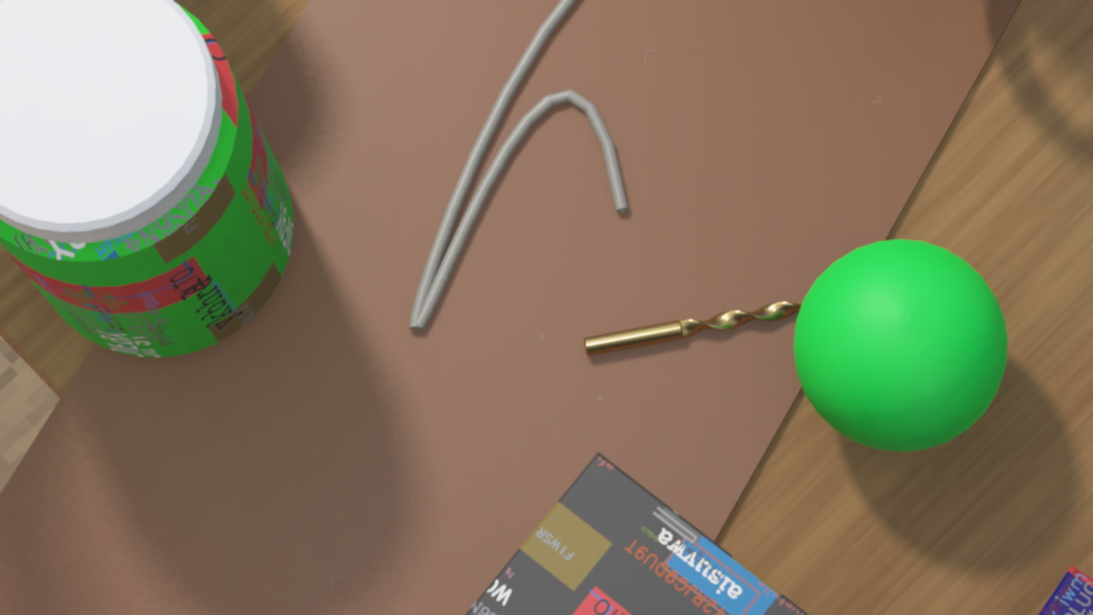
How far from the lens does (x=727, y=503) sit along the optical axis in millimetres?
960

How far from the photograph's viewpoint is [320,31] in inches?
39.97

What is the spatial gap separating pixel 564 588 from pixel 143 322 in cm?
21.4

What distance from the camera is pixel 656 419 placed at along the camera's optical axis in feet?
3.180

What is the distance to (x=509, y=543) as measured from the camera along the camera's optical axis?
96.1 cm

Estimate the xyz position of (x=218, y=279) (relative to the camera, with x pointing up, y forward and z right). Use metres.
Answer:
(0.009, 0.933, -0.102)

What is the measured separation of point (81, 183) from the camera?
863 mm

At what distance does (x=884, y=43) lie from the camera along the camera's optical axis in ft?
3.279

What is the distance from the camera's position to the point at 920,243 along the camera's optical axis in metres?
0.929

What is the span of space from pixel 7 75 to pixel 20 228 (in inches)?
1.78

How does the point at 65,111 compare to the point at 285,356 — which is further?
the point at 285,356

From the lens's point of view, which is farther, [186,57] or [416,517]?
[416,517]

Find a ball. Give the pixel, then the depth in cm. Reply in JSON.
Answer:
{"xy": [900, 345], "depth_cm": 90.2}

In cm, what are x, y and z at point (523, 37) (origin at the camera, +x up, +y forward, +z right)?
(9.2, 100.9, -0.8)

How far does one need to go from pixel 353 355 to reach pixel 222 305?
0.052 meters

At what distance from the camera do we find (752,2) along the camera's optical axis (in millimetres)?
1007

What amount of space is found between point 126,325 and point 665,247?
17.9cm

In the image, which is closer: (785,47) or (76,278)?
(76,278)
